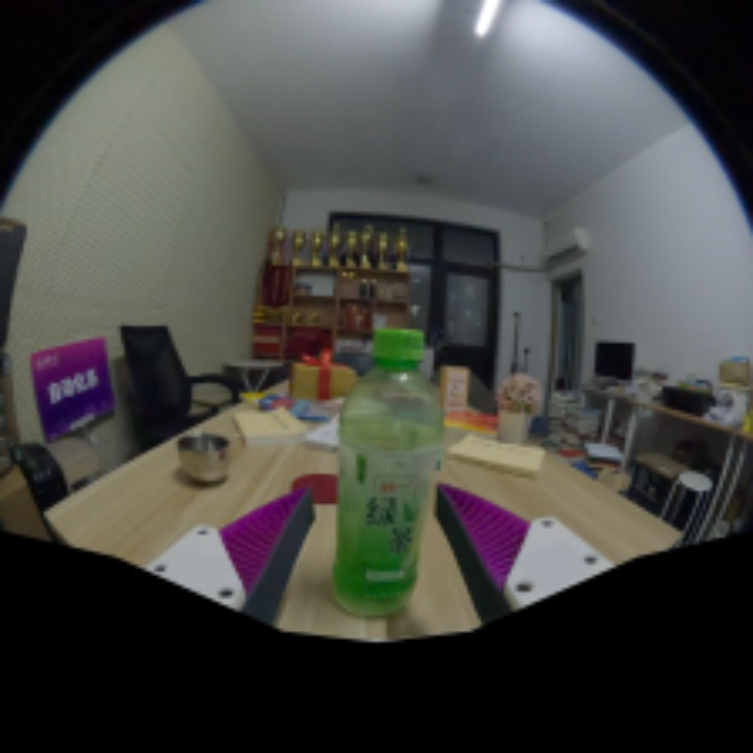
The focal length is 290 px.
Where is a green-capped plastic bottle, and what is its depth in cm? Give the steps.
Location: (391, 472)
Edges: (341, 471), (432, 475)
Apparent span = √((432 - 341)² + (475 - 471)²) = 91 px
Real span ≈ 4.4 cm
Depth = focal length · real span / apparent span = 290 · 4.4 / 91 = 14.0 cm
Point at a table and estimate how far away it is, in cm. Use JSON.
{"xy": [152, 499], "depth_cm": 25.9}
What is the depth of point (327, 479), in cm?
41.4
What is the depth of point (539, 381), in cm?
364.3
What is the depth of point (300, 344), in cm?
316.3
